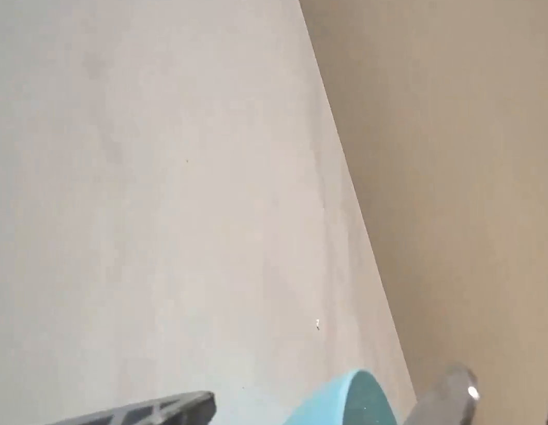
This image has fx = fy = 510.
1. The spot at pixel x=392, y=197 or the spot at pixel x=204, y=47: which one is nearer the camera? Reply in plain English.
The spot at pixel x=204, y=47.
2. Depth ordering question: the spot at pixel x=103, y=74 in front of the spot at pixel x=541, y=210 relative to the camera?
Yes
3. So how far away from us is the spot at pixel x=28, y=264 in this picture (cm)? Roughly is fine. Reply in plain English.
It's 13 cm away.
